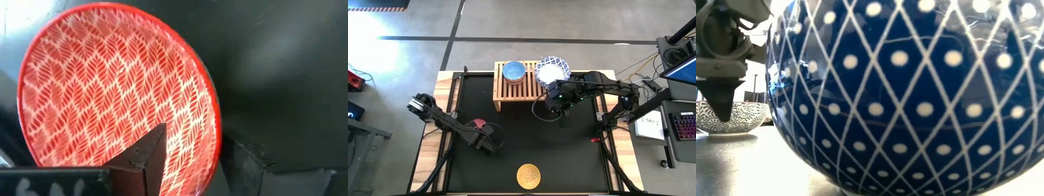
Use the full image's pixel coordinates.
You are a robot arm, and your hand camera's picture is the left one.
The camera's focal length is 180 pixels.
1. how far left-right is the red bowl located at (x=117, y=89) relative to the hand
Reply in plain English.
The lateral move that lines the hand up with the red bowl located at (x=117, y=89) is 5.3 centimeters left.
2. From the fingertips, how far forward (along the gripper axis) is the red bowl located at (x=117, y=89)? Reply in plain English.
The fingertips would draw level with the red bowl located at (x=117, y=89) after a forward move of 2.7 centimeters.
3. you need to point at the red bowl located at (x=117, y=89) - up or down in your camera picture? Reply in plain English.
To point straight at the red bowl located at (x=117, y=89), the robot's hand shifts in its camera picture up.
